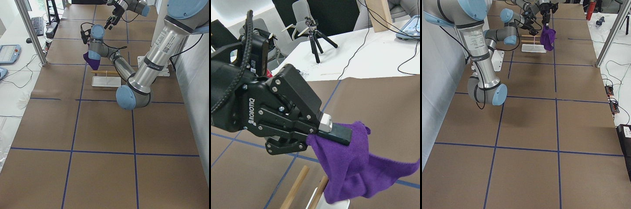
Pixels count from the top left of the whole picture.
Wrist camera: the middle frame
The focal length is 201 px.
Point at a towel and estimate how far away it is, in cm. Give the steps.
Position in the image: (355, 167)
Endpoints: (355, 122), (378, 192)
Apparent size = √((378 − 355)² + (192 − 122)²) = 74 px
Actual size ≈ 8.6 cm
Depth = focal length × actual size / apparent size = 201 × 8.6 / 74 = 23.4 cm
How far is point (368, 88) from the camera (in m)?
0.78
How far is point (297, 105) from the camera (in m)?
0.21
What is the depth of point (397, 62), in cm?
99.7
